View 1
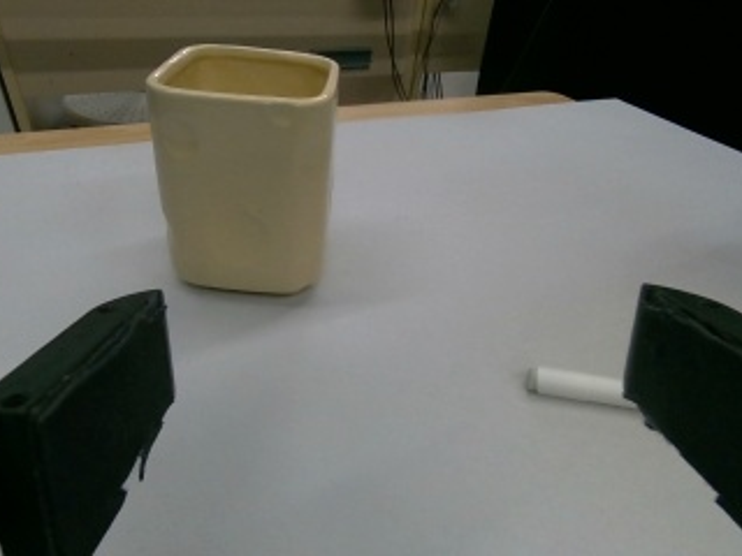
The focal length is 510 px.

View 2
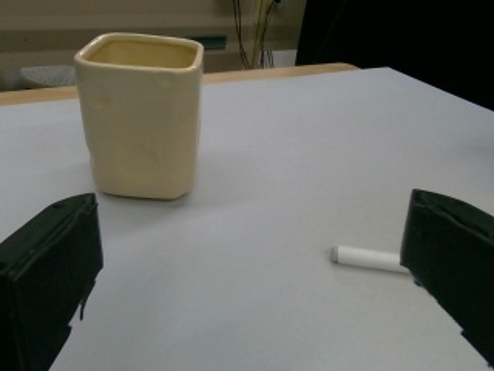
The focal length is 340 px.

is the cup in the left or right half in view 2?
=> left
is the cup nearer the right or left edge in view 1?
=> left
